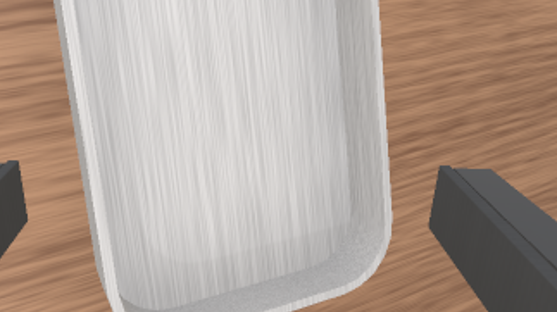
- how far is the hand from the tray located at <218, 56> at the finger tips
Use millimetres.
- roughly 112mm
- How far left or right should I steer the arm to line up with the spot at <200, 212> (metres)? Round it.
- About 0.01m to the left.
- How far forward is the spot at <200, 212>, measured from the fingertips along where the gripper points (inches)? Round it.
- The spot at <200, 212> is 4in ahead.
